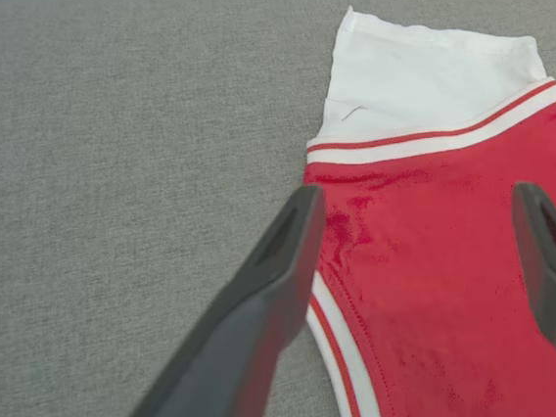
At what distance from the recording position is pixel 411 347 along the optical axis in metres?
0.21

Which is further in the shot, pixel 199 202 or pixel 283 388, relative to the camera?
pixel 199 202

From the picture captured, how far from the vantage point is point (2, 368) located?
9.12 inches

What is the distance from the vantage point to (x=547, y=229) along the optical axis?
0.268 feet

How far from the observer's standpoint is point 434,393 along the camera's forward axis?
20.1 centimetres

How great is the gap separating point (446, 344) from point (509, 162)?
0.11 meters

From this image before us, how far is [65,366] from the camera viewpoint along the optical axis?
0.23m

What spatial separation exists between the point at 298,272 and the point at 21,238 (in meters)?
0.21

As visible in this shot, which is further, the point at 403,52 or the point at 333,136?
the point at 403,52

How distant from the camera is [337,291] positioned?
0.732ft

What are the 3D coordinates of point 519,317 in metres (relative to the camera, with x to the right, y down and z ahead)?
(0.112, 0.052, 0.209)

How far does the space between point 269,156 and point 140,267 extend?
0.271ft

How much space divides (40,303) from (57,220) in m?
0.04

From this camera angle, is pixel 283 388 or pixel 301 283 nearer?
pixel 301 283

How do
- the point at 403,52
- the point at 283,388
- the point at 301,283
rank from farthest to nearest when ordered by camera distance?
the point at 403,52, the point at 283,388, the point at 301,283

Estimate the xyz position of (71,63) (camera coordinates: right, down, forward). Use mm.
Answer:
(-121, -89, 317)

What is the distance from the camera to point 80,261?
249mm

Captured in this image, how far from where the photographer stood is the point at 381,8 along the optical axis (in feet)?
1.08

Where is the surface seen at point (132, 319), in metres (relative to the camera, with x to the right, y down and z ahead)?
(-0.061, 0.048, 0.234)

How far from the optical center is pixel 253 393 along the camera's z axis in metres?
0.08

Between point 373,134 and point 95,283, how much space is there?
0.499 feet

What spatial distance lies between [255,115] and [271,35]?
72mm

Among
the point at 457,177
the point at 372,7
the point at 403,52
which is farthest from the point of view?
the point at 372,7
